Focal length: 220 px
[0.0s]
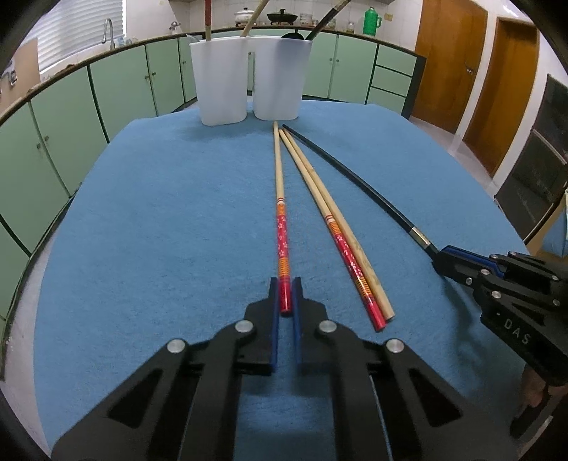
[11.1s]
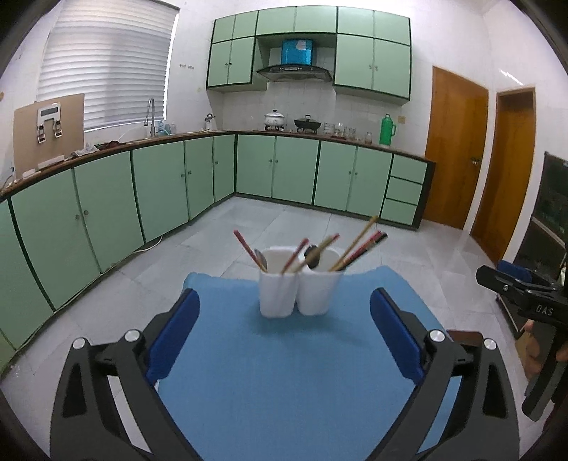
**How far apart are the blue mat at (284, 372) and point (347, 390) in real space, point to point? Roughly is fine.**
~4 inches.

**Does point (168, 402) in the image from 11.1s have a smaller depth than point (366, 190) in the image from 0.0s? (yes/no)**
No.

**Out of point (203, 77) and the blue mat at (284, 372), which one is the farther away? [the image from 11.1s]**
Point (203, 77).

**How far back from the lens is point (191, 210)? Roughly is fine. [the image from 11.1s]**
~70 inches.

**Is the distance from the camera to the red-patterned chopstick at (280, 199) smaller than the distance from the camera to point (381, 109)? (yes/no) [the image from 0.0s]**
Yes.

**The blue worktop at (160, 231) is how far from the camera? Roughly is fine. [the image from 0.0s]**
~6 inches.

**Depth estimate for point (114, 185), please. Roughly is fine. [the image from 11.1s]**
~39 inches.

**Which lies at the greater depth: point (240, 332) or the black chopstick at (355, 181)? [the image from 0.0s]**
The black chopstick at (355, 181).

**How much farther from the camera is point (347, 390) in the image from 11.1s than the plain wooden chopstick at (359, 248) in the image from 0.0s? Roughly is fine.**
5 inches.

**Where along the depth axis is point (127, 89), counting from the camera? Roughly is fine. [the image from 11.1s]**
~48 inches.

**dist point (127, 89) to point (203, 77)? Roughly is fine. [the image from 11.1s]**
~45 inches.

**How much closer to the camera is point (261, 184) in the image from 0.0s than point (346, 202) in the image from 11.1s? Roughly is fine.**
79 inches.

